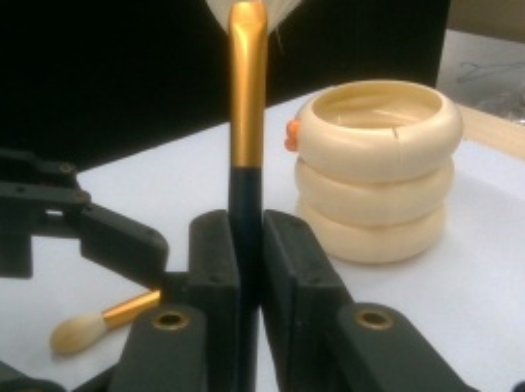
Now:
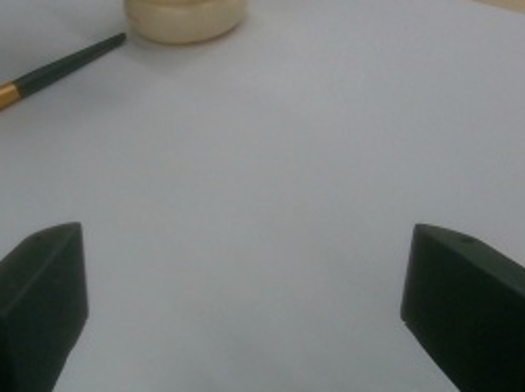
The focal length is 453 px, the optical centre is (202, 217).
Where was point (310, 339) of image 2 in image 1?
out of view
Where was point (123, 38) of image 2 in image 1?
hidden
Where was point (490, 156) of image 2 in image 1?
out of view
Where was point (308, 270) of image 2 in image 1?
out of view
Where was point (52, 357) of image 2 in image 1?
on the gripper
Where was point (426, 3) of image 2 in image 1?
out of view
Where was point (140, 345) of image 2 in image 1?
out of view
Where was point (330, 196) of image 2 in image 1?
out of view
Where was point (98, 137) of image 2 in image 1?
hidden
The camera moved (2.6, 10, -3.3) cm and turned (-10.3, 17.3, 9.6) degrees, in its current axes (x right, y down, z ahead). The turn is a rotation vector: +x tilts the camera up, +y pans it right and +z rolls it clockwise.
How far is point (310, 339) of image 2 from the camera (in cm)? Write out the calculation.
In image 1: out of view, so can't triangulate
Depth by eye ~ 18.3 cm
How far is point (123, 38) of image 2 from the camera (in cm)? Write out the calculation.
In image 1: hidden, so can't triangulate
Depth by eye ~ 36.7 cm
